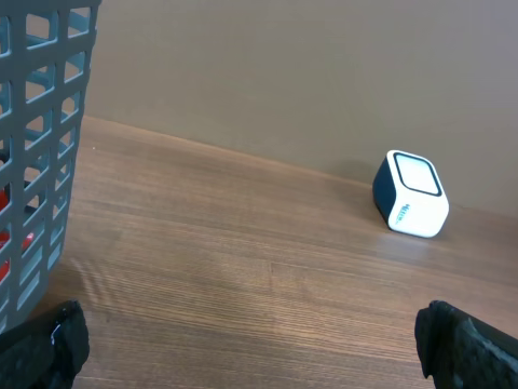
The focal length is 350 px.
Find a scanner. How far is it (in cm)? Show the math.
Location: (412, 192)
Edge pixels: (372, 184), (448, 203)
Apparent size = √((448 - 372)² + (203 - 184)²) = 78 px
Physical size ≈ 12.2 cm
Distance from the camera = focal length × physical size / apparent size = 350 × 12.2 / 78 = 54.7 cm
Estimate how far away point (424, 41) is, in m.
0.54
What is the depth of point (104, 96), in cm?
58.6
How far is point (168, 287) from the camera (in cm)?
33.0
